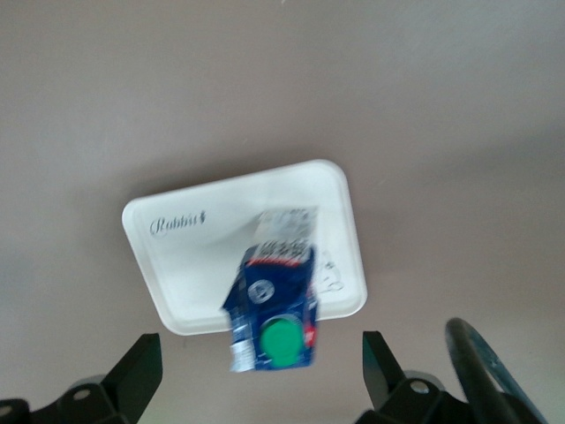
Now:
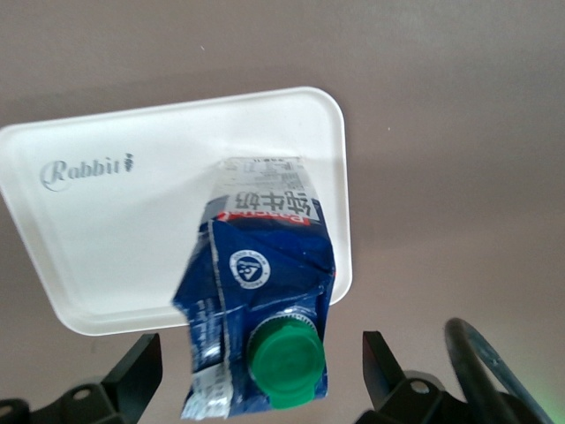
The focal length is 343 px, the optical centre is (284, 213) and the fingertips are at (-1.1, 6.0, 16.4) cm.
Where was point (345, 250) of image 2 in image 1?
[357, 273]
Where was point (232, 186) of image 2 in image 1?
[265, 234]
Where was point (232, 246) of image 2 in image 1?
[254, 277]
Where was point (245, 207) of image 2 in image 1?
[266, 253]
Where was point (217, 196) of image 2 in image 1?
[253, 244]
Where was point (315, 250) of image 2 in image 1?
[301, 278]
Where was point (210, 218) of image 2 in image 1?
[245, 261]
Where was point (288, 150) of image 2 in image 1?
[308, 203]
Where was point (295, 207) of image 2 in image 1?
[296, 251]
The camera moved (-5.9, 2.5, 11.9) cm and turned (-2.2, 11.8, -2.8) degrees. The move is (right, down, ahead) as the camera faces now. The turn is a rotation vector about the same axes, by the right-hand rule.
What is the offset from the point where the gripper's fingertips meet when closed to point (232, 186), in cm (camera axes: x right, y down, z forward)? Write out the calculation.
Same point in image 1: (265, 234)
Lens distortion: small
Corrected for the turn = (265, 234) rotated by (2.2, -11.8, 2.8) degrees = (192, 218)
Parallax in x = 192 - 232 = -40 px
Pixels from centre = 192 - 284 = -92 px
Depth = (focal length * move right - pixels from centre * move ahead) / parallax = (343 * (-5.9) - (-92) * 11.9) / (-40) = (-2023.7 - (-1094.8)) / (-40) = -928.9 / (-40) = 23.2 cm
Right of the camera = (x - centre x) * depth / focal length = (232 - 284) * 23.2 / 343 = -3.5 cm
Down from the camera = (y - centre y) * depth / focal length = (186 - 213) * 23.2 / 343 = -1.8 cm
Offset = (right, down, depth) - fingertips = (-3.5, -1.8, 23.2) - (-1.1, 6.0, 16.4) = (-2.4, -7.8, 6.8) cm
Would closing now pinch that exact spot? no
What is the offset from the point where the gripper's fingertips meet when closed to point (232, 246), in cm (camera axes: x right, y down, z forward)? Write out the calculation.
Same point in image 1: (254, 277)
Lens distortion: small
Corrected for the turn = (254, 277) rotated by (2.2, -11.8, 2.8) degrees = (178, 262)
Parallax in x = 178 - 232 = -54 px
Pixels from centre = 178 - 284 = -106 px
Depth = (focal length * move right - pixels from centre * move ahead) / parallax = (343 * (-5.9) - (-106) * 11.9) / (-54) = (-2023.7 - (-1261.4)) / (-54) = -762.3 / (-54) = 14.1 cm
Right of the camera = (x - centre x) * depth / focal length = (232 - 284) * 14.1 / 343 = -2.1 cm
Down from the camera = (y - centre y) * depth / focal length = (246 - 213) * 14.1 / 343 = 1.4 cm
Offset = (right, down, depth) - fingertips = (-2.1, 1.4, 14.1) - (-1.1, 6.0, 16.4) = (-1.0, -4.6, -2.3) cm
Would closing now pinch that exact spot? no
